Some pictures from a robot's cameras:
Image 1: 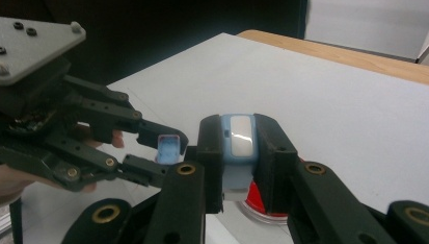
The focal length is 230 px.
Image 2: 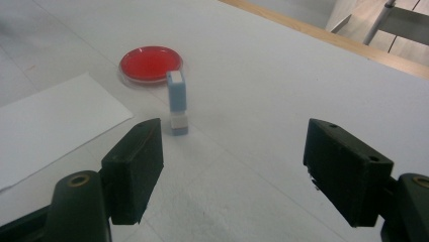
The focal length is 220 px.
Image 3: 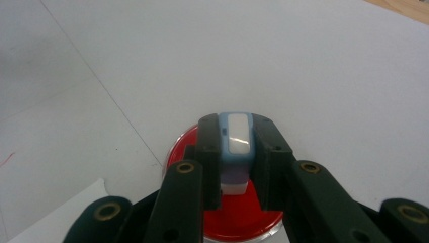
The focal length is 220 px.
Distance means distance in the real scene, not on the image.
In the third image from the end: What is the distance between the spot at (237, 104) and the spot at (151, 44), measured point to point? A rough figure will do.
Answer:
~79 cm
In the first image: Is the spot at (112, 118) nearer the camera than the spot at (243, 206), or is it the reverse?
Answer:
Should be the spot at (112, 118).
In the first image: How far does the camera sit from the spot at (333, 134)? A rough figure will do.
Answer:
It's roughly 27 cm from the lens.
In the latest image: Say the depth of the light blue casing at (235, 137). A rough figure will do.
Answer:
Roughly 9 cm from the viewpoint.
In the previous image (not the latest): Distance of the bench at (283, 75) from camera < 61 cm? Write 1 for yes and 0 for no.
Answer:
1
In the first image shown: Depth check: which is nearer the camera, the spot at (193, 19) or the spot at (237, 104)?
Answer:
the spot at (237, 104)
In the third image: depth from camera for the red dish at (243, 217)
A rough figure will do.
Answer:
Close to 12 cm.
